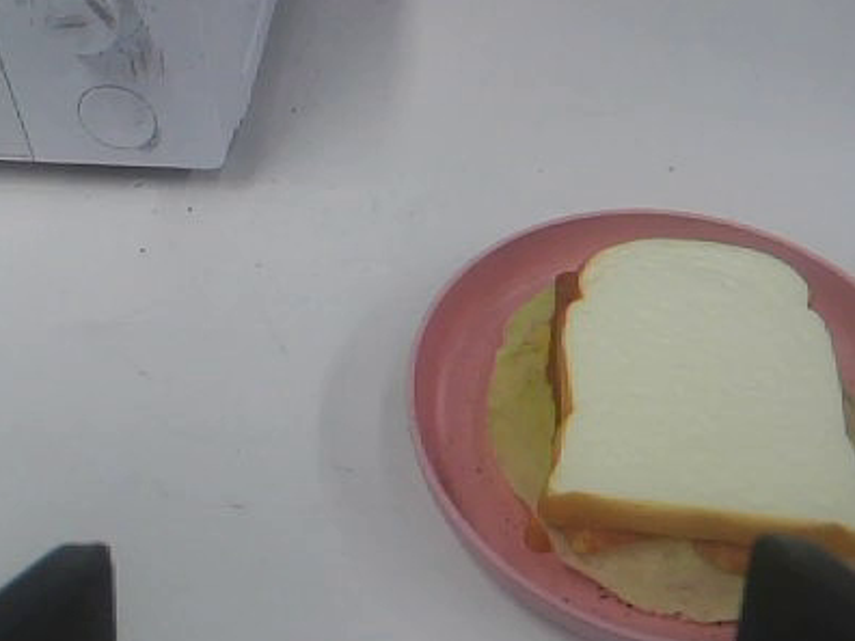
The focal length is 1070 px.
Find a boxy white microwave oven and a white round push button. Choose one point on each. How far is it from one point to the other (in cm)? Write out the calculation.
Boxy white microwave oven: at (11, 11), depth ≈ 46.7 cm
White round push button: at (117, 119), depth ≈ 50.6 cm
Gap in the image plane ≈ 5.1 cm
Depth gap = 50.6 − 46.7 = 3.9 cm
Total distance = √(gap in the image plane² + depth gap²) = √(5.1² + 3.9²) = 6.4 cm
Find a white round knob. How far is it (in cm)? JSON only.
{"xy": [74, 1], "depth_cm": 44.1}
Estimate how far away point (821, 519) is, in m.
0.357
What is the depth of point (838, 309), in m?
0.452
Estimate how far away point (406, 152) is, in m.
0.563
